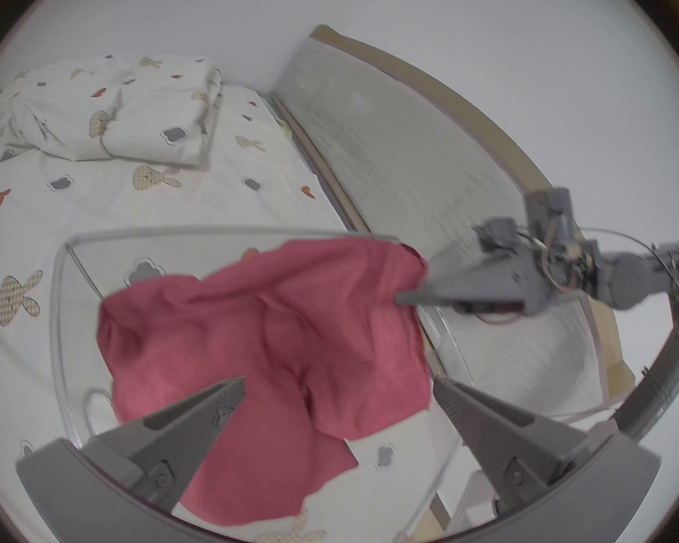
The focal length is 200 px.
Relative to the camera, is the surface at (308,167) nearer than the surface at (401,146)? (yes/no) no
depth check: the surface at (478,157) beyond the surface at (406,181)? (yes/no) no
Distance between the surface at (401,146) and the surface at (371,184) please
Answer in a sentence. I'd say 0.110m.
